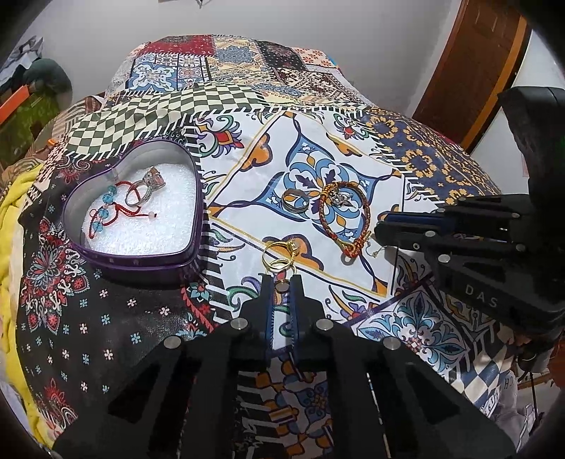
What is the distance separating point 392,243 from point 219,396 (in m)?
0.141

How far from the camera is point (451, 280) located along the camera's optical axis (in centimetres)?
7.5

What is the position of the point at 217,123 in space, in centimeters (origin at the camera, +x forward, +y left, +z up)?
(17.3, 5.9, 9.4)

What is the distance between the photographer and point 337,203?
0.174 metres

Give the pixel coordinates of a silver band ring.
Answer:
(295, 200)

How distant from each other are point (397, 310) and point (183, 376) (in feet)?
0.409

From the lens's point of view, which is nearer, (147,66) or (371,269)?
(371,269)

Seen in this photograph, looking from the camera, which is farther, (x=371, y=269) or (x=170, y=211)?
(x=371, y=269)

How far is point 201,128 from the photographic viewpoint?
0.562ft

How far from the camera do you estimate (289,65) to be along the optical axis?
1.753ft

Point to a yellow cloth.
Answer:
[14, 212]

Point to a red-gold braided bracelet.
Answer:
(360,226)

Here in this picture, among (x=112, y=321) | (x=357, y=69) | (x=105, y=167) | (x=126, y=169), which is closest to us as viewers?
(x=112, y=321)

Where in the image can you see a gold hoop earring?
(279, 252)

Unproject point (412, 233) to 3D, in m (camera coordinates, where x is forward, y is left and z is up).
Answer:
(0.127, -0.086, -0.004)

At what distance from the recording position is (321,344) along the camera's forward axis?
72mm

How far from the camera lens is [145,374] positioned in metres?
0.047

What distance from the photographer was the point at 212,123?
0.565 feet

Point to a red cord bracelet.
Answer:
[102, 215]

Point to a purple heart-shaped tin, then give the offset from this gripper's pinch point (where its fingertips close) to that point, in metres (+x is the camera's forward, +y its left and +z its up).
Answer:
(141, 261), offset (-0.043, 0.068, 0.018)

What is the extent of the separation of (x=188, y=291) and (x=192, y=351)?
55mm

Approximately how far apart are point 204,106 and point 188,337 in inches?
7.90

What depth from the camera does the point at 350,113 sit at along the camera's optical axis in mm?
246
